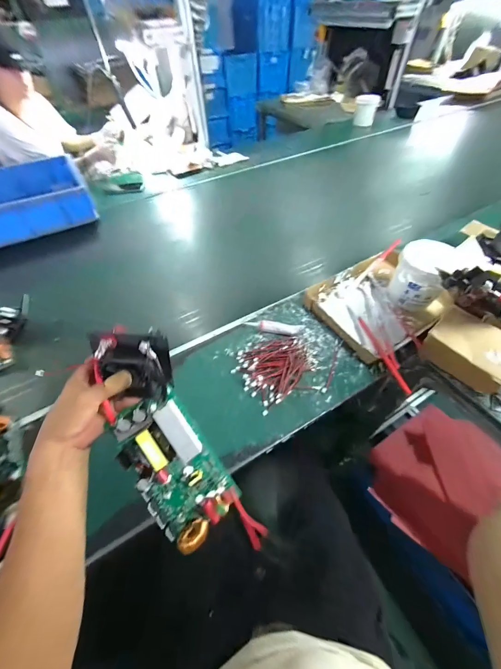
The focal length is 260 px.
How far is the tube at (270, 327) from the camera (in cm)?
59.5
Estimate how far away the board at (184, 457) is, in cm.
33.2
